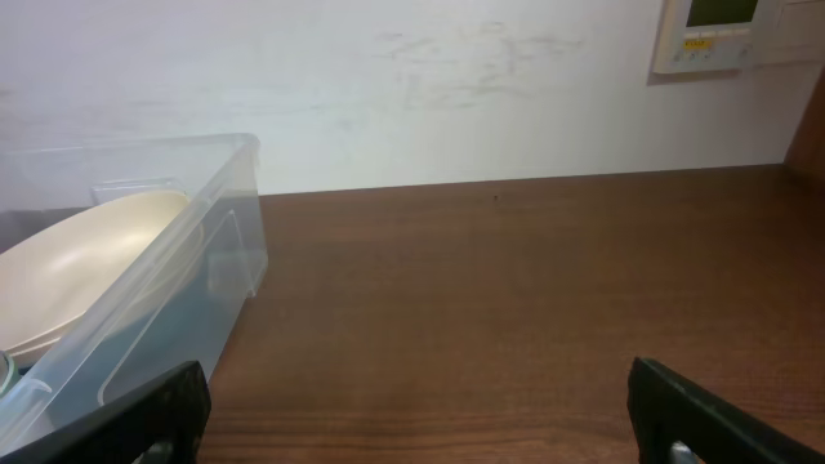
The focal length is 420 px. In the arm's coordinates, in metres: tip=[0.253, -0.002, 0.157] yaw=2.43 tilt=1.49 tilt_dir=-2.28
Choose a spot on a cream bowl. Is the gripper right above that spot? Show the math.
Cream bowl: at (77, 259)
Spot straight below the gripper: below the image
Offset right in the image ~ -0.335 m
Offset up in the image ~ 0.272 m
Image right, in the arm's axes = (cos(yaw), sin(yaw)) = (cos(2.43), sin(2.43)) = (-0.757, 0.653)
Image up, in the arm's axes = (-sin(yaw), cos(yaw)) = (-0.653, -0.757)
Move = offset right * image right + offset up * image up = -0.335 * (-0.757, 0.653) + 0.272 * (-0.653, -0.757) = (0.076, -0.425) m
Goal = tip + move = (0.253, -0.002) + (0.076, -0.425) = (0.329, -0.427) m
Length of the move = sqrt(0.076**2 + (-0.425)**2) = 0.432 m
Lined up (within 0.02 m)? 0.432 >= 0.02, so no
